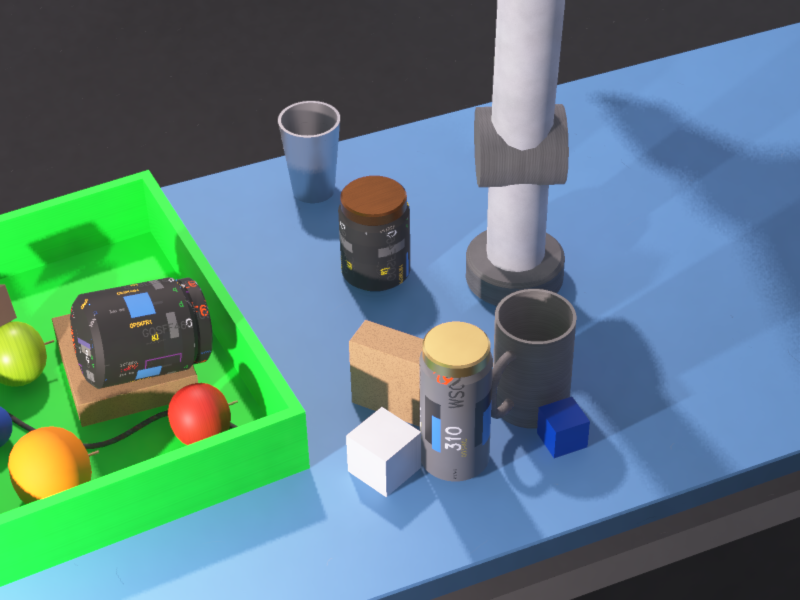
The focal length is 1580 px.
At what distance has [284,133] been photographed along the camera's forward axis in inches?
66.37

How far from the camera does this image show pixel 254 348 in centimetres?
146.7

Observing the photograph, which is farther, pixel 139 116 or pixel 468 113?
pixel 139 116

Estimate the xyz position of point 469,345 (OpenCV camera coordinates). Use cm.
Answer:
(6.0, 3.9, 136.0)

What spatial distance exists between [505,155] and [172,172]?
1.659 m

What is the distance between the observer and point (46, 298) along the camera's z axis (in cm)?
163.1

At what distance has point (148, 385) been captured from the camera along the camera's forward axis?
1.493m

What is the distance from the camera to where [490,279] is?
62.86 inches

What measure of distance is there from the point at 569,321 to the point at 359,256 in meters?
0.250

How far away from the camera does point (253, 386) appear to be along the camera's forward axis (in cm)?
150.7

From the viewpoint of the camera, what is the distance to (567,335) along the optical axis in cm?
142.5

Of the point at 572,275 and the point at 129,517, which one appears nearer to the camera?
the point at 129,517

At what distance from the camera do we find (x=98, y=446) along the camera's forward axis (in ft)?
4.828

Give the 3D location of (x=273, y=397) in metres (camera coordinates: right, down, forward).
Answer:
(-0.116, 0.089, 1.450)

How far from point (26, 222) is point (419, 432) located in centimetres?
49.2

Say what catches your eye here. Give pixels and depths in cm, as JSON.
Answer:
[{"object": "jar", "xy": [140, 331], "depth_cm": 143.1}]

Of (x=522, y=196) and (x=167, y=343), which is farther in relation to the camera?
(x=522, y=196)

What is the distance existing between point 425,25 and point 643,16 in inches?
18.77
